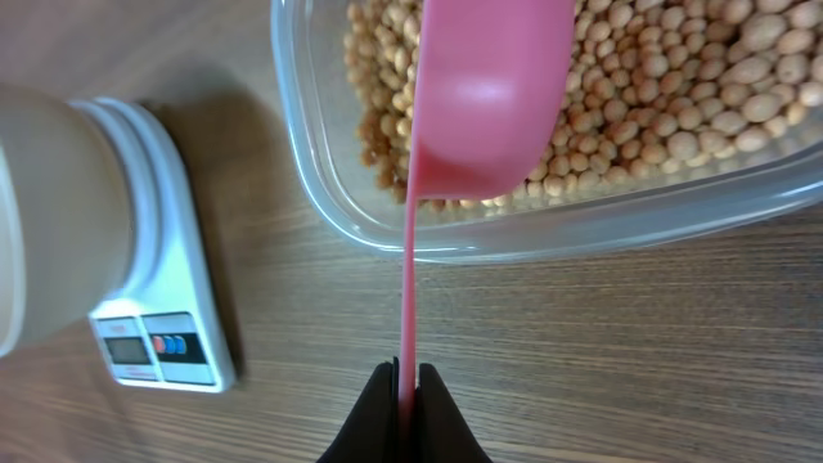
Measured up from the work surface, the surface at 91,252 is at 7.0 cm.
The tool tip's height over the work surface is 10.3 cm.
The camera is 18.0 cm above the work surface.
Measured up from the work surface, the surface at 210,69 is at 0.0 cm.
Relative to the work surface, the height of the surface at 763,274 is 0.0 cm.
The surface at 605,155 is 3.7 cm above the work surface.
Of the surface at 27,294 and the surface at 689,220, the surface at 27,294 is higher.
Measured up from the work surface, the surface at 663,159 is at 4.2 cm.
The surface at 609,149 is 3.8 cm above the work surface.
